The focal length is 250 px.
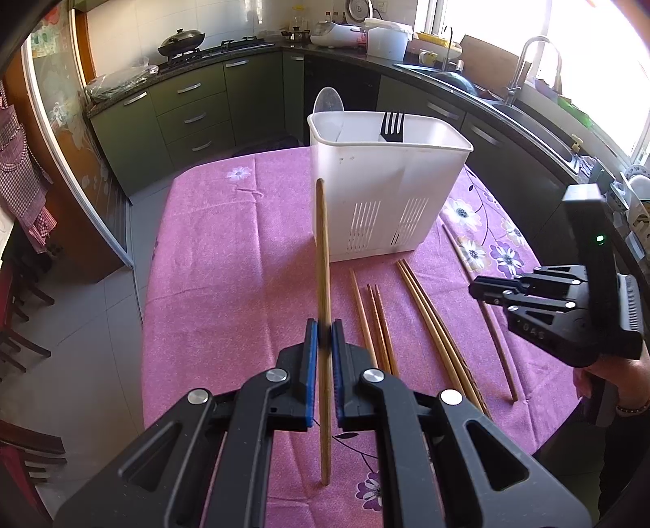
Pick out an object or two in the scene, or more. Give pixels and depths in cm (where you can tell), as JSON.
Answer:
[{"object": "translucent spoon", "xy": [328, 100], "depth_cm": 17.5}, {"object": "pink flowered cloth", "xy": [228, 284], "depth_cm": 27.2}, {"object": "white slotted utensil holder", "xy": [386, 195], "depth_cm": 21.1}, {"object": "sink", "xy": [528, 118]}, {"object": "black fork", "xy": [392, 127], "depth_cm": 21.1}, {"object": "wooden chopstick", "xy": [323, 252]}]

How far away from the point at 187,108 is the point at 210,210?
4.513 ft

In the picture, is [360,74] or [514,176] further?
[360,74]

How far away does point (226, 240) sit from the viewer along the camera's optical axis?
30.7 cm

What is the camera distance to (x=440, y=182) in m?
0.207

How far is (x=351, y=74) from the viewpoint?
2.927 feet

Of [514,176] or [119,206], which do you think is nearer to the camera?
[514,176]

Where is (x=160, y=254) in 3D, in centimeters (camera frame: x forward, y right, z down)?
(28.9, -22.2, -1.5)

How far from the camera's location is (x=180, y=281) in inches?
10.63

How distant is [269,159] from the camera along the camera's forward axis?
1.353 feet

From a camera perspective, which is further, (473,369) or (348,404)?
(473,369)

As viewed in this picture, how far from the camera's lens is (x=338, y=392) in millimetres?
75

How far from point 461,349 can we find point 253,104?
5.848ft

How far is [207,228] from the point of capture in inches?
12.51

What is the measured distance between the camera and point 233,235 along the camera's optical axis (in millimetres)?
311

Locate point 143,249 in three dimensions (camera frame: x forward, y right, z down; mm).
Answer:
(1170, -1031, -95)

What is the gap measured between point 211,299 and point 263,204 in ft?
0.515

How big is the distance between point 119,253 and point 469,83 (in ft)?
6.017
